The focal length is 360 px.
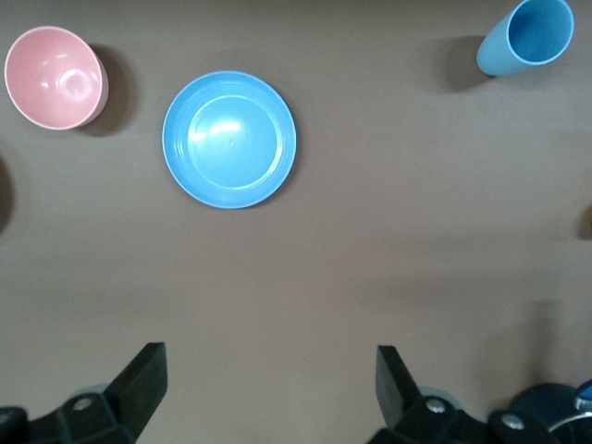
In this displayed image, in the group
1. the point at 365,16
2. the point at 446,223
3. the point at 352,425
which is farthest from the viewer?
the point at 352,425

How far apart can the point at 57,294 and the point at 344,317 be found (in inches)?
19.02

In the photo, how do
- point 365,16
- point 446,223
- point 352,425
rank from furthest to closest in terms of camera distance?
point 352,425 > point 446,223 > point 365,16

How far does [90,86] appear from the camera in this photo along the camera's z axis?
0.530 metres

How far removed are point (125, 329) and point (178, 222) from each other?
0.695 ft

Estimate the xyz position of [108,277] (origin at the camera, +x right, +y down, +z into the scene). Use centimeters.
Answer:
(-31.5, 9.1, 59.1)

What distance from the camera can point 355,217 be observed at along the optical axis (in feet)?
1.857

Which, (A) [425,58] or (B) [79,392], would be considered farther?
(B) [79,392]

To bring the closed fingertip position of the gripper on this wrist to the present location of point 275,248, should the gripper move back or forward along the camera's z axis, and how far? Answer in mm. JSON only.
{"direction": "forward", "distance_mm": 413}

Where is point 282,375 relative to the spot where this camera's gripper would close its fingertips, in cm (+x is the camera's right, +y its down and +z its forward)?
(-1.6, 20.0, 44.8)

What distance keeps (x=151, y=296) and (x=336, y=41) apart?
1.635 feet

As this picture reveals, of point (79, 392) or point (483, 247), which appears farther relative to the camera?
point (79, 392)

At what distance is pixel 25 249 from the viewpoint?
58.6cm

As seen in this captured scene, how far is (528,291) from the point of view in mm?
579

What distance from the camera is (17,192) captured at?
1.876 ft

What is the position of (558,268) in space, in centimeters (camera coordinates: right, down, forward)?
(41.9, 7.3, 57.1)

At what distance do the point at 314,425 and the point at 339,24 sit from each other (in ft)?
2.159

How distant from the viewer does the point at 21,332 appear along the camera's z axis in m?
0.610

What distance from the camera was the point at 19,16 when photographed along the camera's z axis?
20.86 inches

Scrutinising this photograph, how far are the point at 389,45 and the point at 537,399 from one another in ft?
1.982

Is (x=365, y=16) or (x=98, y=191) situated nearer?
(x=365, y=16)

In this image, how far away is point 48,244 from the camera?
1.916 ft

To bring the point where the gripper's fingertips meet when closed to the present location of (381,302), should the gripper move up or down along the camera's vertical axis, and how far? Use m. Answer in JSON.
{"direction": "down", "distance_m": 0.071}

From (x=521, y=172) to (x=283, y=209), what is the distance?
1.223 feet

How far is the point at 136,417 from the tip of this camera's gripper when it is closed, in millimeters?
62

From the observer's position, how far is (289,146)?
53.6cm

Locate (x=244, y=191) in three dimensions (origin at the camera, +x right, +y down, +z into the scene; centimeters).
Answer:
(-8.3, -5.0, 55.3)
